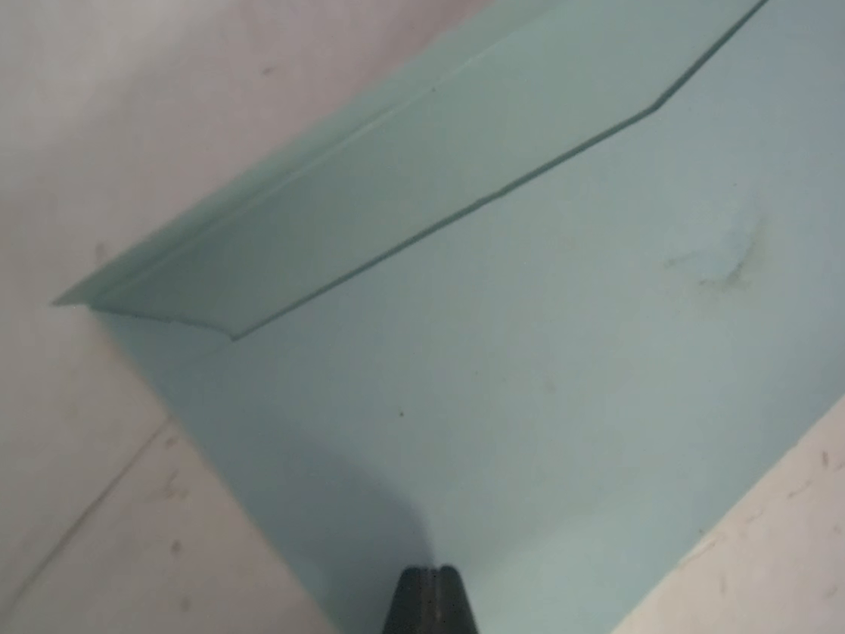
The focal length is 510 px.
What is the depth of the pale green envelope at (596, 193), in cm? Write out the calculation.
Physical span ≈ 11.9 cm
Edges: (457, 28), (800, 435)
Span in the image = sqrt((800 - 457)^2 + (435 - 28)^2) = 532 px
Depth = focal length * physical span / span in the image = 510 * 11.9 / 532 = 11.4 cm
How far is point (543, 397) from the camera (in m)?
0.105
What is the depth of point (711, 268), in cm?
11.4
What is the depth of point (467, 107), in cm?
9.9
